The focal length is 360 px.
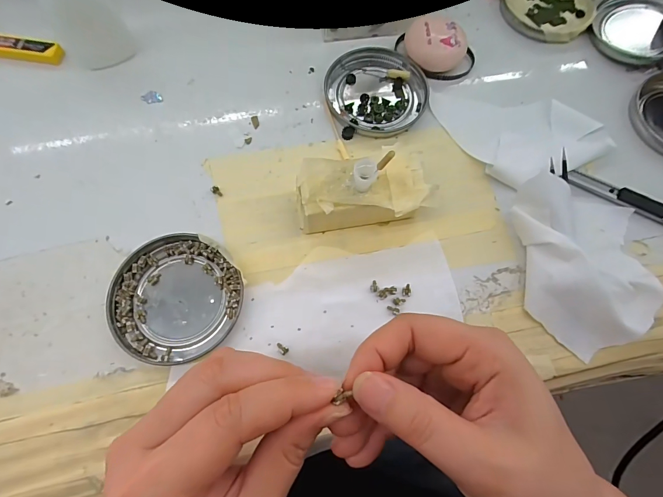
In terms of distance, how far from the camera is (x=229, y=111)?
0.278m

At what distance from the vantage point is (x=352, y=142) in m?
0.272

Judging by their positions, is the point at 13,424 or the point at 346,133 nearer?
the point at 13,424

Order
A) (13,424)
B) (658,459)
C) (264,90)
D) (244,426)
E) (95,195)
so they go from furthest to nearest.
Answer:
1. (658,459)
2. (264,90)
3. (95,195)
4. (13,424)
5. (244,426)

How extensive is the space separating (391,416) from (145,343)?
0.157 metres

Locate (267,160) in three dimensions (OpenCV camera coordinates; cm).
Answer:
(-4.7, -6.5, 26.4)

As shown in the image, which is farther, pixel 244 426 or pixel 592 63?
pixel 592 63

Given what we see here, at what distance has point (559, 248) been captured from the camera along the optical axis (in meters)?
0.227

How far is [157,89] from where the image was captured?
0.913 feet

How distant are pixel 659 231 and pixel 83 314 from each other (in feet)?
1.298

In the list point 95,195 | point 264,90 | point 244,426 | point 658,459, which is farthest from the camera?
point 658,459

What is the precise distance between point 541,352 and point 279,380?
17.7 cm

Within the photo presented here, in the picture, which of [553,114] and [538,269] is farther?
[553,114]

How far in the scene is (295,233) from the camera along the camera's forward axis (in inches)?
9.63

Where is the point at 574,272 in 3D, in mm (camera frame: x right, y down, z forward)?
(152, 15, 225)

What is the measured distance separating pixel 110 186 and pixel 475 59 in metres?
0.304

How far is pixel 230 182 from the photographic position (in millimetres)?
257

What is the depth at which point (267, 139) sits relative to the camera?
0.887ft

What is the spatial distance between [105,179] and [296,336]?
0.588ft

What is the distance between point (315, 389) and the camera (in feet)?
0.463

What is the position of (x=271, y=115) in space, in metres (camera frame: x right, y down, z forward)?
(-0.046, -0.103, 0.278)

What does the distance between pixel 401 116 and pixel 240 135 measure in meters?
0.124

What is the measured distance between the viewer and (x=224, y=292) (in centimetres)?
22.9
